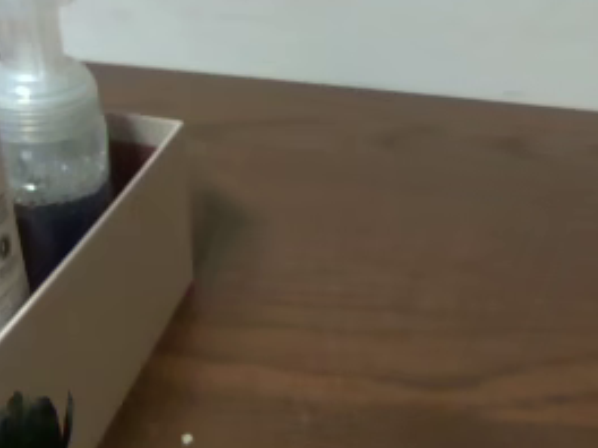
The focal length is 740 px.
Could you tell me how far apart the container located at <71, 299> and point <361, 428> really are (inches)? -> 5 in
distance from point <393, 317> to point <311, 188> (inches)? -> 5 in
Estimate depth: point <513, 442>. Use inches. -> 12 in
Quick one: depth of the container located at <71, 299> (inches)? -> 11 in
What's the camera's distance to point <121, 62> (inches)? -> 25 in
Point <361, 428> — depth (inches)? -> 12 in
